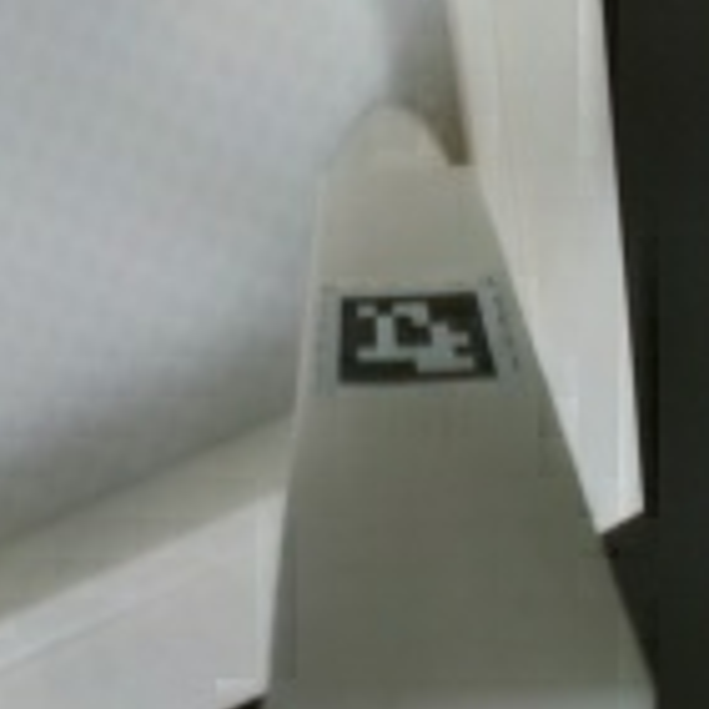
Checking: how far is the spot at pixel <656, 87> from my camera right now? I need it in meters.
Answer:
Roughly 0.188 m.
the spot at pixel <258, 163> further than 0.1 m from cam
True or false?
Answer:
True.
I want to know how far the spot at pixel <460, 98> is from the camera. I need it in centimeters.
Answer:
Roughly 18.6 cm.
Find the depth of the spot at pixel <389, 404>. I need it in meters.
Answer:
Roughly 0.092 m.
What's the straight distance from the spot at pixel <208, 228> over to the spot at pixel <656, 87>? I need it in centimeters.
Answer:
Roughly 10.8 cm.
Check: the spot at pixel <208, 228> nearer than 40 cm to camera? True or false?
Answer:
True.
